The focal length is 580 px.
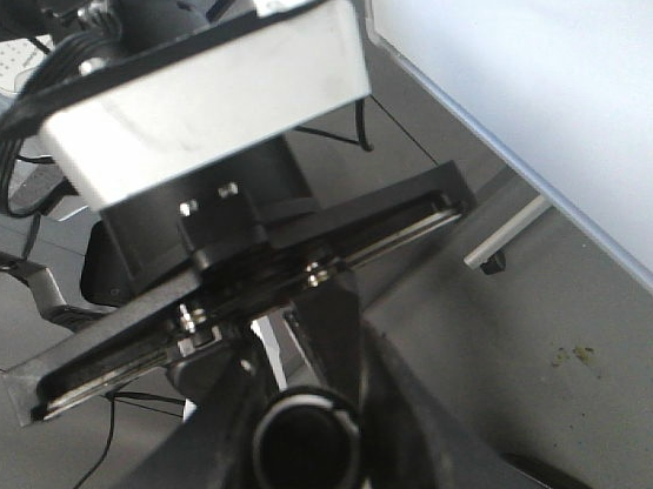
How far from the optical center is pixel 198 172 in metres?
0.170

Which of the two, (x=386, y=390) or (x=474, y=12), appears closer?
(x=386, y=390)

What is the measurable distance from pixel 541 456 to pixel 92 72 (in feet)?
3.607

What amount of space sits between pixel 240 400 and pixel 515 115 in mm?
477

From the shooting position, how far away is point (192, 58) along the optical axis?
116mm

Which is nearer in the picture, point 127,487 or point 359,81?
point 127,487

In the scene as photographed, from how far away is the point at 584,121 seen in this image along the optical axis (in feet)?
1.416

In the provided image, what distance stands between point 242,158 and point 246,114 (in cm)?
5.7

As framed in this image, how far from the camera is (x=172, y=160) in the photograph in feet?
0.396

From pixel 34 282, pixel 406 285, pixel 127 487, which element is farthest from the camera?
pixel 406 285

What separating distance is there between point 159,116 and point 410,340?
121.1cm

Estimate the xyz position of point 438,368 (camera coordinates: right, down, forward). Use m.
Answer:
(0.231, 0.257, 1.222)

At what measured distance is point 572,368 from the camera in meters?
1.075

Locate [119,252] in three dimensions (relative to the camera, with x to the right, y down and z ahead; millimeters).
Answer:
(-67, 2, 186)

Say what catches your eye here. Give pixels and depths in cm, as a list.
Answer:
- dark tube [307,451]: 9.5 cm

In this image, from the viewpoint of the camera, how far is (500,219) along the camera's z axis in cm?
123.0

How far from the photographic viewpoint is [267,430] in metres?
0.095

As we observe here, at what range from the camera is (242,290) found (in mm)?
175
